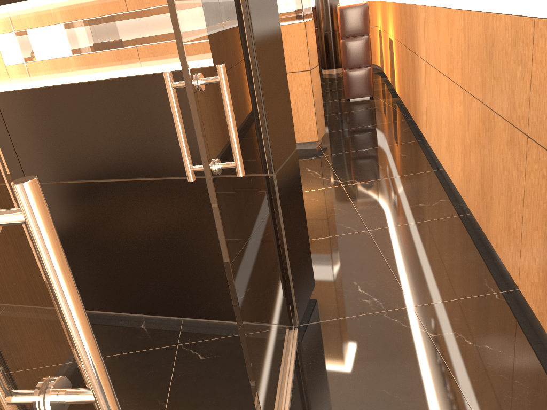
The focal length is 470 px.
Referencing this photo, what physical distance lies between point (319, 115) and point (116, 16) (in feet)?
12.4

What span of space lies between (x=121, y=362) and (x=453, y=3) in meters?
3.22

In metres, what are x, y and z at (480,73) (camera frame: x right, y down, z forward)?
(1.24, -0.79, 2.85)

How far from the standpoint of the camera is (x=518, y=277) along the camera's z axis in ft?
8.16

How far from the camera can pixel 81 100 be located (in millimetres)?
2375

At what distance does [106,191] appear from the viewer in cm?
257

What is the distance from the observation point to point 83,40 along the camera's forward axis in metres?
2.24

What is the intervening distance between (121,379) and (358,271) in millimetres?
1548

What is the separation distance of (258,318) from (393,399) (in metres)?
0.81

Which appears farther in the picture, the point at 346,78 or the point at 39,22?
the point at 346,78

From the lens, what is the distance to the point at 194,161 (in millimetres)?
2323

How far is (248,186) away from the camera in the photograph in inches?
69.8

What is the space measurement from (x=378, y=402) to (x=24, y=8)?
8.05ft

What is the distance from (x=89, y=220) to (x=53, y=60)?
2.89 feet

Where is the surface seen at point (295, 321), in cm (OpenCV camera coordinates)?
(12, 63, 255)

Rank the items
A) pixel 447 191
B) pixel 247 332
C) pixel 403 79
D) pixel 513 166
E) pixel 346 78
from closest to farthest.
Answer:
1. pixel 247 332
2. pixel 513 166
3. pixel 447 191
4. pixel 403 79
5. pixel 346 78

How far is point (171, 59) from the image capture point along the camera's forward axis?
2143 millimetres

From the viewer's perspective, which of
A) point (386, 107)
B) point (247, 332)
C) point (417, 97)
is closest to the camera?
point (247, 332)

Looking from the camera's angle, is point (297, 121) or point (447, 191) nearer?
point (447, 191)

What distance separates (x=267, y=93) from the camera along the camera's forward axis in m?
2.14

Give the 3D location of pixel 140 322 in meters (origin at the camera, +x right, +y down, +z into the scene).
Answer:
(-0.82, 0.72, 2.92)

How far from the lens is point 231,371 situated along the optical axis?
2.39 metres
